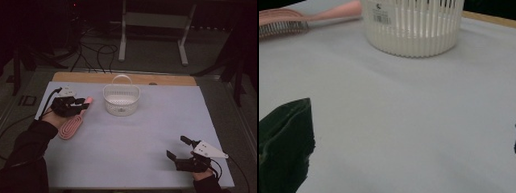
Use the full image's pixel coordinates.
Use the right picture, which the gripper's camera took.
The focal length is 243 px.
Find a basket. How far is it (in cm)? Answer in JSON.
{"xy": [409, 19], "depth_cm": 30.6}
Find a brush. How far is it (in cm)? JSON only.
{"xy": [271, 24], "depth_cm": 43.5}
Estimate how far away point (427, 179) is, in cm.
18.6
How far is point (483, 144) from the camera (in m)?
0.21
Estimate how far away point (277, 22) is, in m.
0.43
